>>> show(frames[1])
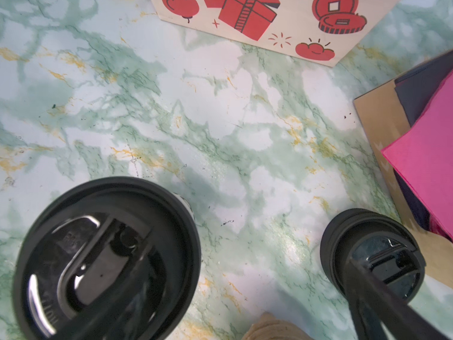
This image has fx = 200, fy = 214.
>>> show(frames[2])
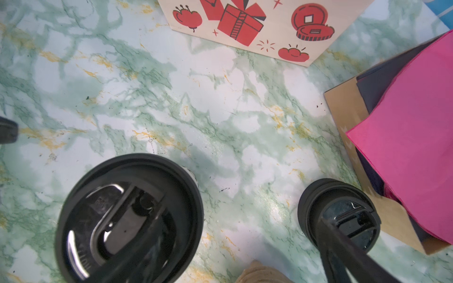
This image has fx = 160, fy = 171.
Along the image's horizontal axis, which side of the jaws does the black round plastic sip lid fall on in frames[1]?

left

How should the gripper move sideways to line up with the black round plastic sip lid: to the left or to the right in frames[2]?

left

